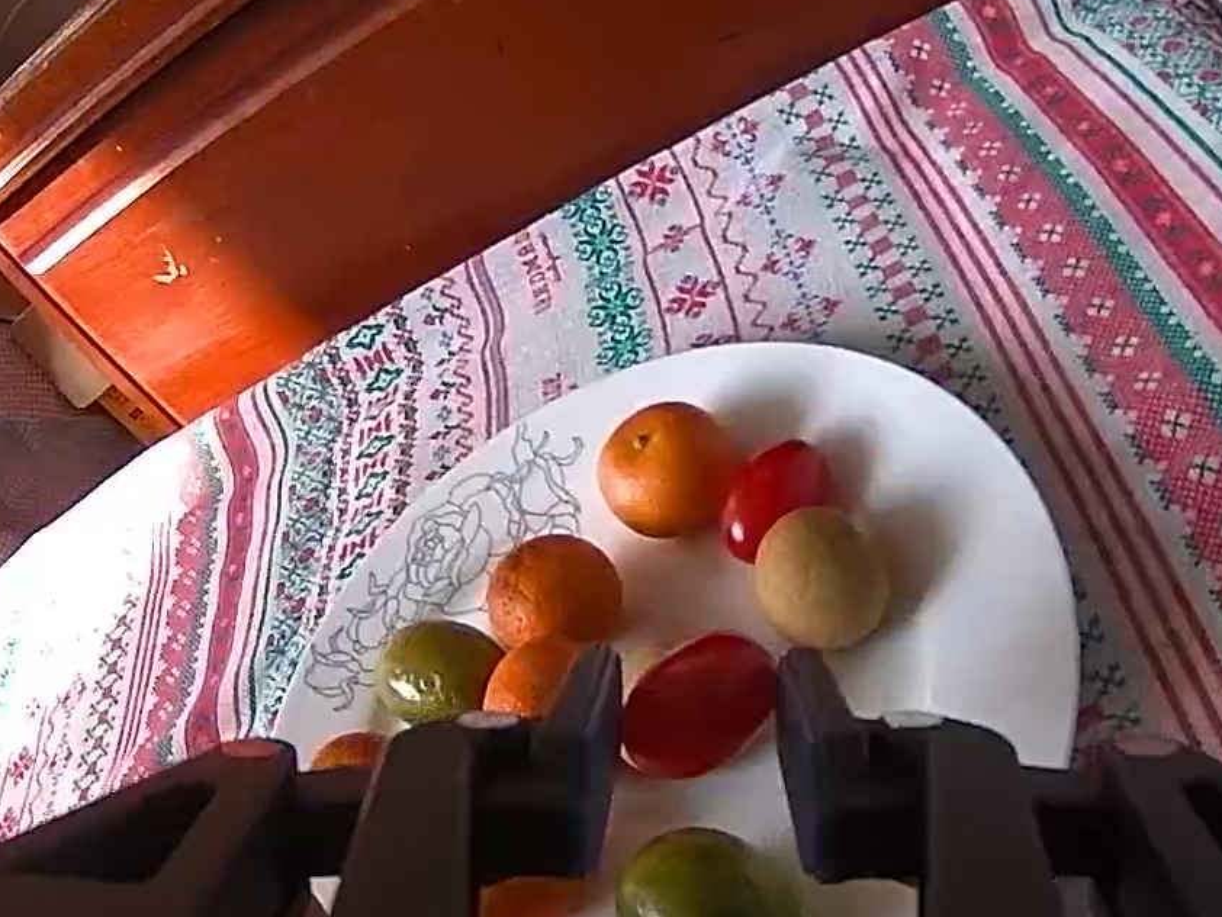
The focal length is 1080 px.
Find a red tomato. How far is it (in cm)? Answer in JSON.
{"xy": [698, 704], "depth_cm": 20.3}
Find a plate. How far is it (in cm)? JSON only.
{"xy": [984, 488], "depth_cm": 21.5}
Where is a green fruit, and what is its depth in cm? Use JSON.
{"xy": [708, 898], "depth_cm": 16.5}
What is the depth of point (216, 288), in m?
0.392
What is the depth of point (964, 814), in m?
0.079
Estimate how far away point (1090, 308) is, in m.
0.247
